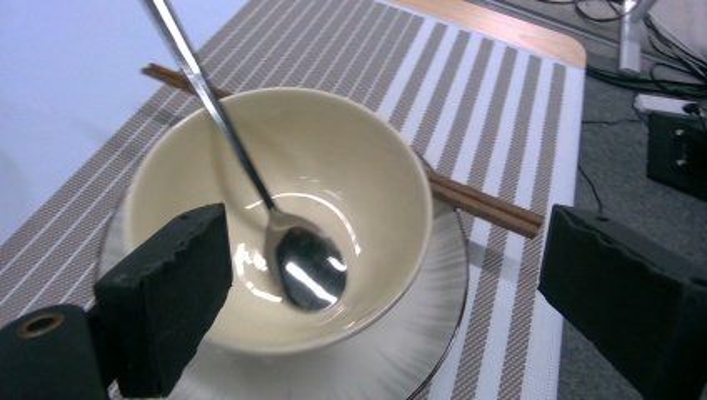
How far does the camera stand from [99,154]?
0.762 ft

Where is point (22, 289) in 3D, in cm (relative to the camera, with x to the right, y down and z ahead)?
(-17.2, 4.7, 18.8)

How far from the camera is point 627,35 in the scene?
146.1cm

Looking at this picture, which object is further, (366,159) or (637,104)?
(637,104)

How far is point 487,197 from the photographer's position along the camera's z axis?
197 millimetres

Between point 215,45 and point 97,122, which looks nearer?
point 97,122

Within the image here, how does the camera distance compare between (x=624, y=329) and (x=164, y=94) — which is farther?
(x=164, y=94)

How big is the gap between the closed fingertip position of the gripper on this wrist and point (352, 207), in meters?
0.101

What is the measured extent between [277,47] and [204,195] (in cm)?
16.3

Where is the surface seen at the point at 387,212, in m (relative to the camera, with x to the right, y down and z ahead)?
(0.019, 0.007, 0.197)

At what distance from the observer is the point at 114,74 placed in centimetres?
26.8

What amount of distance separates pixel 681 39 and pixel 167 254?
2021mm

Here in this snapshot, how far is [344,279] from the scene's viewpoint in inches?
7.69

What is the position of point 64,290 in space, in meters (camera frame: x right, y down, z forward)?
(-0.152, 0.049, 0.189)

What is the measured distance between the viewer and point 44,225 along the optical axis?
205 mm

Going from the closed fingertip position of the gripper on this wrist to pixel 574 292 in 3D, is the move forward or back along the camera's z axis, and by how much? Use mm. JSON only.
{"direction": "back", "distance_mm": 30}

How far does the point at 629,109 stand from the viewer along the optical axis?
4.168ft

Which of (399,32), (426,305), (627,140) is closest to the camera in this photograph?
(426,305)

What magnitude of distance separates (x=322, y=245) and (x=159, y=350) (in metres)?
0.136

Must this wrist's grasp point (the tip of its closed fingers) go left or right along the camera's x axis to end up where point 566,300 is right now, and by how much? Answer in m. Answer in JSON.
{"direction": "right", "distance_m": 0.042}

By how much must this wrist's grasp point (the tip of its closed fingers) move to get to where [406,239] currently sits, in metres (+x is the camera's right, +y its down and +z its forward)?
(0.018, 0.014, 0.069)

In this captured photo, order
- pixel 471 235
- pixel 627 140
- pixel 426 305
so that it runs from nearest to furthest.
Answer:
pixel 426 305 → pixel 471 235 → pixel 627 140

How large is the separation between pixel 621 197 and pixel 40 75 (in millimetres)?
1312

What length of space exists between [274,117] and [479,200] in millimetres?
119

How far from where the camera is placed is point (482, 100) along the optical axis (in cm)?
29.1

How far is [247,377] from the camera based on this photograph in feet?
0.557

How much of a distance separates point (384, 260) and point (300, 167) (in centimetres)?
7.2
